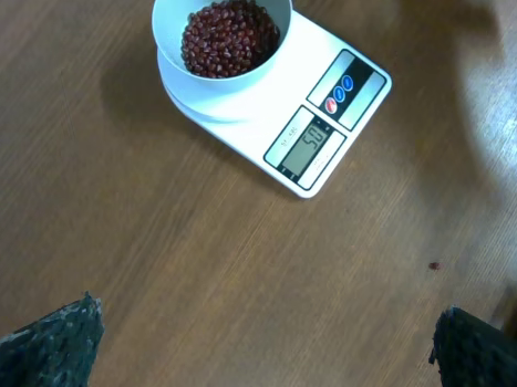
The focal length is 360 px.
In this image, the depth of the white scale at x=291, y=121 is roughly 35.1 cm.
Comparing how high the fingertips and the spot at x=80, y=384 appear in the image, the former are higher.
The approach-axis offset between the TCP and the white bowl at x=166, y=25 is 28.4 cm.
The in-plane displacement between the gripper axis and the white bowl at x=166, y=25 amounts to 9.6 cm to the left and 6.9 cm up.
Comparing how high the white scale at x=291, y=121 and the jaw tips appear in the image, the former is higher.
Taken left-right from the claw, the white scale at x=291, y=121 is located 1.7 cm to the right.
